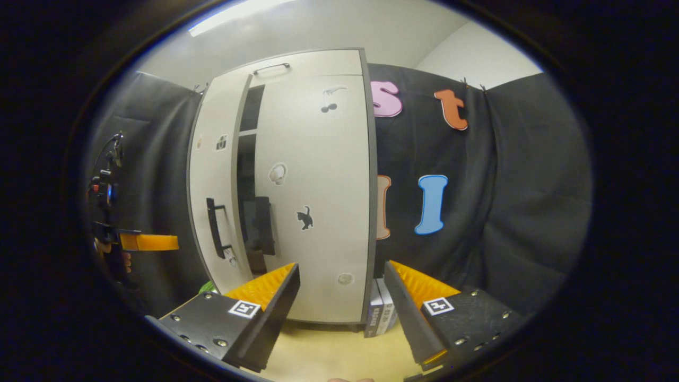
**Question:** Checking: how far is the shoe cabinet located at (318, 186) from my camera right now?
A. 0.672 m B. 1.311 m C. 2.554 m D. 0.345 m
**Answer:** D

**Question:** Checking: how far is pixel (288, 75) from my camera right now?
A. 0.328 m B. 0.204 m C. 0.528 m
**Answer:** A

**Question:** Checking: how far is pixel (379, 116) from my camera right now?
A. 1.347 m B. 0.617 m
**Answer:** B

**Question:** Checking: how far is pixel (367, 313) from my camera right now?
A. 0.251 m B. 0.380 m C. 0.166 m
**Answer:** B

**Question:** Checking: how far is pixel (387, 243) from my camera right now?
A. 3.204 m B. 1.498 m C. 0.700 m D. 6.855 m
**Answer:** C

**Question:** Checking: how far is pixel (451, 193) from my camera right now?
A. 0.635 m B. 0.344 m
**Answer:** A

